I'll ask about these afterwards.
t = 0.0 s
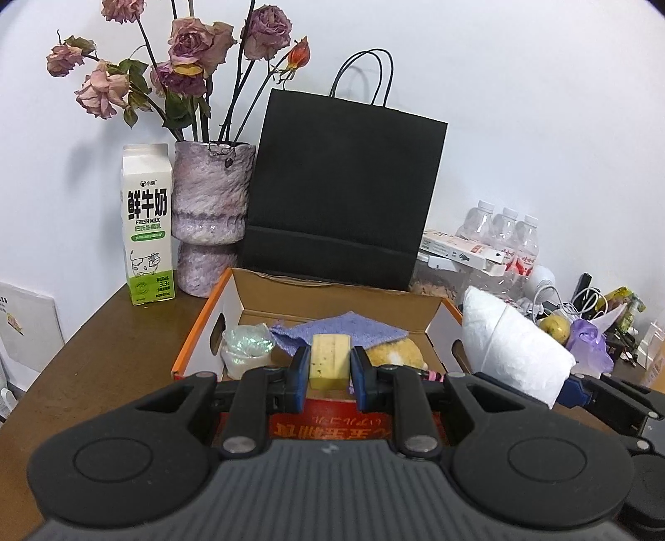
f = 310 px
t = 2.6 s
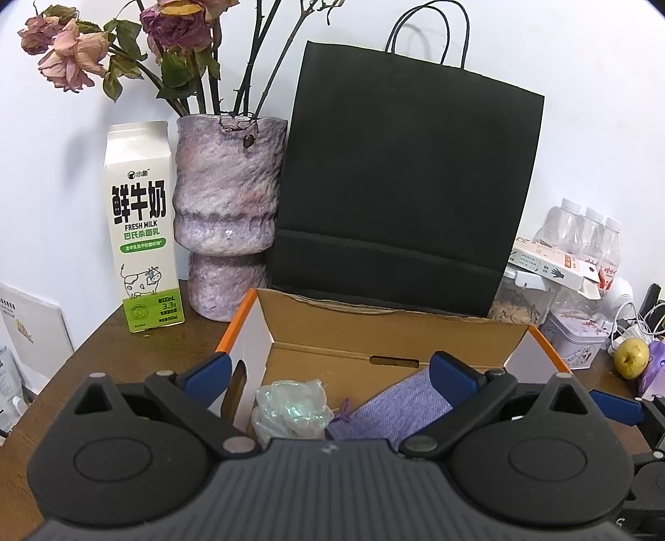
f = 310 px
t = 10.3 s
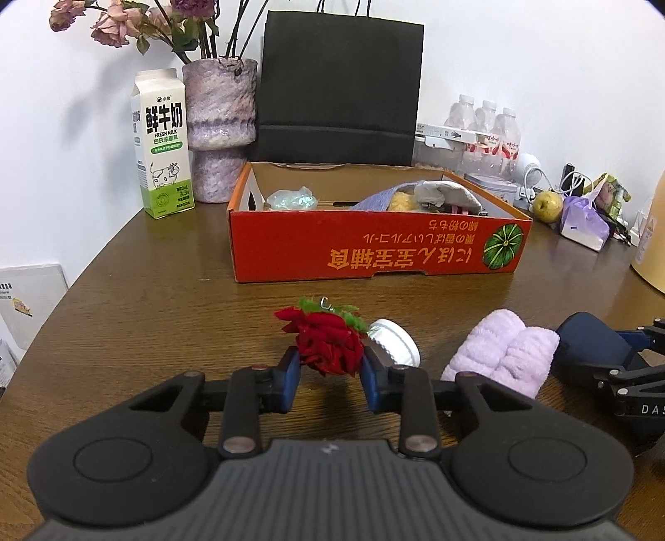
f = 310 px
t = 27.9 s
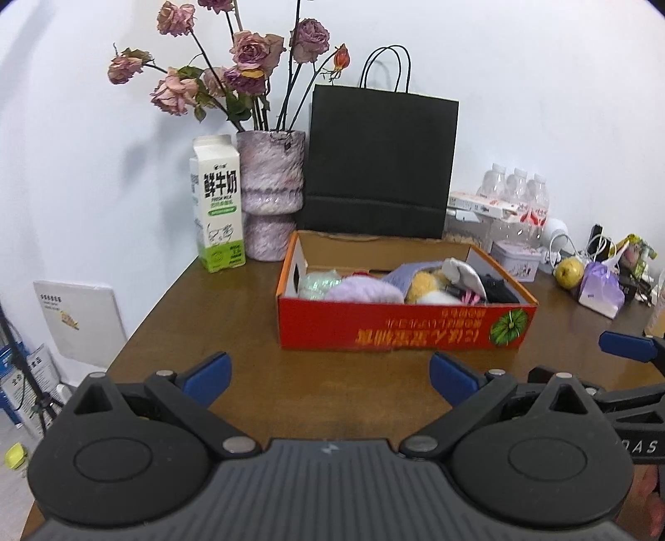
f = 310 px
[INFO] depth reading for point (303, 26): 0.334 m
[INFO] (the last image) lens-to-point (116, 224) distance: 0.645 m
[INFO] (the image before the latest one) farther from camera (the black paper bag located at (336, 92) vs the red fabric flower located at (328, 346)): the black paper bag
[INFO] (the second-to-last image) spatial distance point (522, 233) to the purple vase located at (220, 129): 0.431 m
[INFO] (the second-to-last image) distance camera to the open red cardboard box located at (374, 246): 0.278 m
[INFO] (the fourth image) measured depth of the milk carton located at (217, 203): 0.475 m
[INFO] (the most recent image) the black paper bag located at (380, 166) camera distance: 0.498 m
